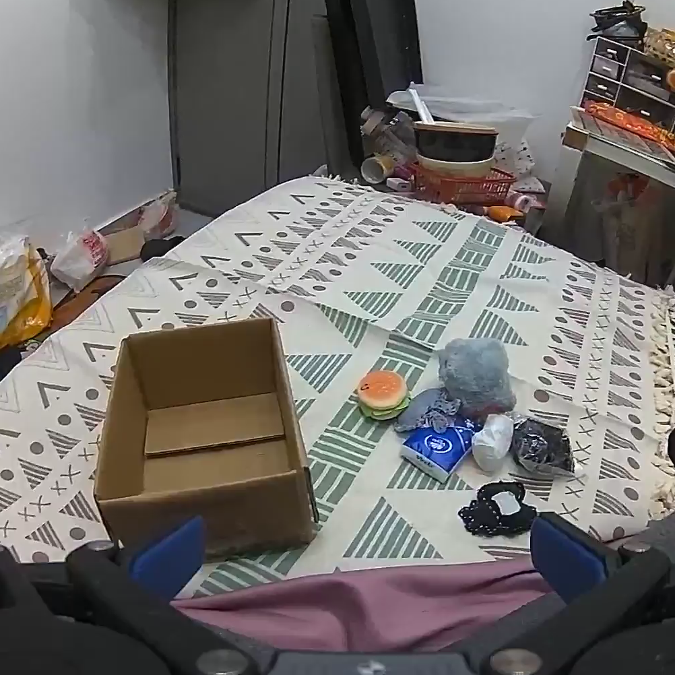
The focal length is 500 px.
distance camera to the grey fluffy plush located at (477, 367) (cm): 45
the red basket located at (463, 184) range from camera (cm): 85
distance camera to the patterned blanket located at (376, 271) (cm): 70
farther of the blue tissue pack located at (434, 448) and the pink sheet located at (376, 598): blue tissue pack
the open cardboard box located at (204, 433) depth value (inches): 18
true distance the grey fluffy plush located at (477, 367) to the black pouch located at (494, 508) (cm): 13
